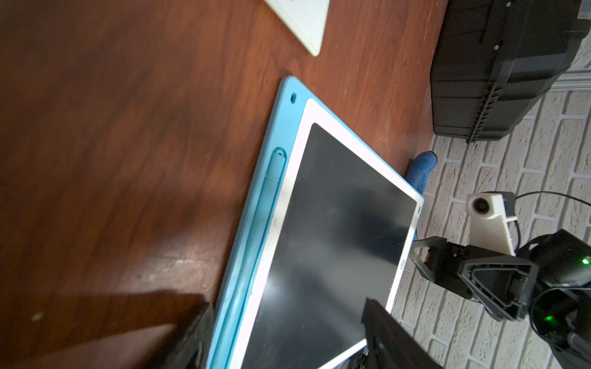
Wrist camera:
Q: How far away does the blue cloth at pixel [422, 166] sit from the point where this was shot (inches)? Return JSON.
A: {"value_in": 16.3}
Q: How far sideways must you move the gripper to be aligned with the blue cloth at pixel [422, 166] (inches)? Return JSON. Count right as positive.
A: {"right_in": 10.3}
